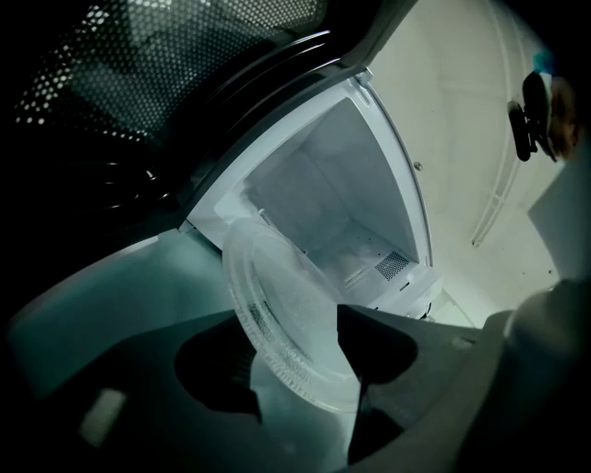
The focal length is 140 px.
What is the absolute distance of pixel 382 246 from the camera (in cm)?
28.3

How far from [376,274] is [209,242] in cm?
28.8

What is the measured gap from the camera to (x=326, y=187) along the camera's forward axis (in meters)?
0.375

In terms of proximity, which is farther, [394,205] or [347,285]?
[347,285]

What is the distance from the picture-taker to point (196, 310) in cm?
9.1

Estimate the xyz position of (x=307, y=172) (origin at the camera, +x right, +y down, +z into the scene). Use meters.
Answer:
(0.027, -0.176, 0.354)

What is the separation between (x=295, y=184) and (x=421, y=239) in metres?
0.314

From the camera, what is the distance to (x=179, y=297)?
0.083 m

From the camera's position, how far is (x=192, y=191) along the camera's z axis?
0.089 m

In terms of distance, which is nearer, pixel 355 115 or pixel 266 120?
pixel 266 120

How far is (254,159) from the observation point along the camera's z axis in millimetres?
109

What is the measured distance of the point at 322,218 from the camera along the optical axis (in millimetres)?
418

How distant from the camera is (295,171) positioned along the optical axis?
35.0 centimetres

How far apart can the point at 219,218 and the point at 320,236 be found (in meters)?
0.347

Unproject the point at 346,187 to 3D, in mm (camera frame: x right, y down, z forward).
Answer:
(116, -119, 306)

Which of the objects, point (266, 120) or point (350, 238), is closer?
point (266, 120)

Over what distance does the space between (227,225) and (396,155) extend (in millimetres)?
198

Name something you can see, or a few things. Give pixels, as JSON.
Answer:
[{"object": "plate", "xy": [276, 304]}]
